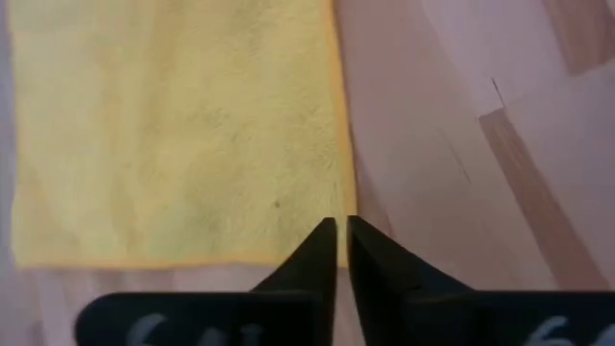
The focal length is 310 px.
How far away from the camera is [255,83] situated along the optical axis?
0.480ft

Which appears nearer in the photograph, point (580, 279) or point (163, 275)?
point (580, 279)

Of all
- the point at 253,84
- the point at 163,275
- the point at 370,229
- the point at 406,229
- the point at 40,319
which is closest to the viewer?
the point at 370,229

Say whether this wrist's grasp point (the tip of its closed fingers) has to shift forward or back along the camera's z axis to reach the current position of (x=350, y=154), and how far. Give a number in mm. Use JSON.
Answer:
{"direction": "forward", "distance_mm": 19}

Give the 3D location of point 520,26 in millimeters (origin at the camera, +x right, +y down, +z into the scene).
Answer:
(69, -49, 101)

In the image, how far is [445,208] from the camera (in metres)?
0.113

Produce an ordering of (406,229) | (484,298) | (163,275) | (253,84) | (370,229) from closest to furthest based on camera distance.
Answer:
1. (484,298)
2. (370,229)
3. (406,229)
4. (253,84)
5. (163,275)

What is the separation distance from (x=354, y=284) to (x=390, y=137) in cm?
5.8

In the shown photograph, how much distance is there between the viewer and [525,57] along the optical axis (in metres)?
0.101

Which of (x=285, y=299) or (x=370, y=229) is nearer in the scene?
(x=285, y=299)

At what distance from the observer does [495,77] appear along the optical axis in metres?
0.105

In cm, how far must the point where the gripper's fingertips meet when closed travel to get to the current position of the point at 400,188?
3.0

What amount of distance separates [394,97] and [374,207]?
4.4 cm

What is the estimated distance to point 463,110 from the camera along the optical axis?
0.359ft

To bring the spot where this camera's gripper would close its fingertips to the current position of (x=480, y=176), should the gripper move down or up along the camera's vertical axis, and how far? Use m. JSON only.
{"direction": "up", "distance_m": 0.019}

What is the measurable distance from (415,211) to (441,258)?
1.9cm

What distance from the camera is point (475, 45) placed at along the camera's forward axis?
0.351 ft

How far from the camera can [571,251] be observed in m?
0.096

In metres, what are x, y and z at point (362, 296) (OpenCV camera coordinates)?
(0.014, 0.032, 0.083)

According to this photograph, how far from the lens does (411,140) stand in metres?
0.118

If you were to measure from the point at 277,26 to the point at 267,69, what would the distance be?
20 mm

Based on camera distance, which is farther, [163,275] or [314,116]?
[163,275]

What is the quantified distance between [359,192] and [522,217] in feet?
0.186

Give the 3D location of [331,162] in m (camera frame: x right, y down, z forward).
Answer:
(0.009, -0.006, 0.132)

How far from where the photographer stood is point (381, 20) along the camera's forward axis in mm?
122

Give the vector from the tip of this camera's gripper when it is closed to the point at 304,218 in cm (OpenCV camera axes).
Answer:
(-1.3, 0.0, 2.8)
